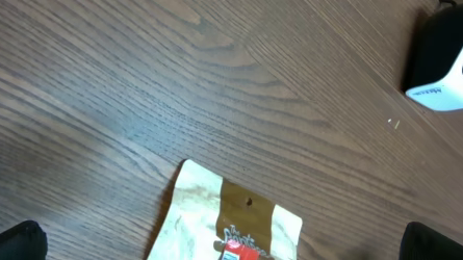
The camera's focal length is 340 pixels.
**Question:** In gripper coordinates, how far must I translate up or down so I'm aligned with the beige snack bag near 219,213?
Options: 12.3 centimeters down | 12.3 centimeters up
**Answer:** 12.3 centimeters down

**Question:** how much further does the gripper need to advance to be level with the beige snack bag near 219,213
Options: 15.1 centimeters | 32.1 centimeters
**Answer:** 15.1 centimeters

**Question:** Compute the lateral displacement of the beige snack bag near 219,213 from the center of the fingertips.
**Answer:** 0.1 centimeters right

